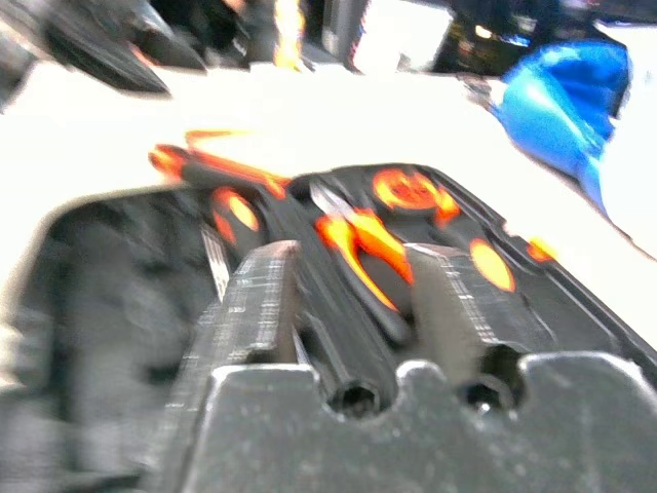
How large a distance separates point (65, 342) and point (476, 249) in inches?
9.18

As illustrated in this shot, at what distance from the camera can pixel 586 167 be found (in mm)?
346

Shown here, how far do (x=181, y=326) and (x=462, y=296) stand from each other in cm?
15.7

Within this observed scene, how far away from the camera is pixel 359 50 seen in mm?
958

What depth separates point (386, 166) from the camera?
1.075 ft

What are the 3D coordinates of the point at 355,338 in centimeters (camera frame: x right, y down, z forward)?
(1.5, 4.4, 19.0)

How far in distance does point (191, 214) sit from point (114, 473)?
16.1cm

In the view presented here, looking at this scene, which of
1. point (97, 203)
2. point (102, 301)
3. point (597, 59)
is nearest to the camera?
point (102, 301)

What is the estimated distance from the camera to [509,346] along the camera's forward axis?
0.06 m

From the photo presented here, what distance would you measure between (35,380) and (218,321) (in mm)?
141

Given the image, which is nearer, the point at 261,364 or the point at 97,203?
the point at 261,364

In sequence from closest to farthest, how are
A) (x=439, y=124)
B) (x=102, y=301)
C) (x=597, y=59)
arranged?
(x=102, y=301) → (x=597, y=59) → (x=439, y=124)

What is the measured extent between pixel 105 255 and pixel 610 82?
491 millimetres

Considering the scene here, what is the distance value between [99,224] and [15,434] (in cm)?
13.6

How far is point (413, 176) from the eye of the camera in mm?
323

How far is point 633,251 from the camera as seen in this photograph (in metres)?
0.32

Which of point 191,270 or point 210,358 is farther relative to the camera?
point 191,270

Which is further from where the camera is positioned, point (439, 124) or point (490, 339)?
point (439, 124)

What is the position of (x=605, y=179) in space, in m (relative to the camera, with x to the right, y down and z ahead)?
(0.218, -0.050, 0.311)

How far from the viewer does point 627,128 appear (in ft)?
0.99

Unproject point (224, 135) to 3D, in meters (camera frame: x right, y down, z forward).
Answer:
(-0.099, -0.109, 0.402)

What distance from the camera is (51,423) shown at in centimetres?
14.9

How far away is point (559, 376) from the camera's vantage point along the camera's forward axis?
54 mm
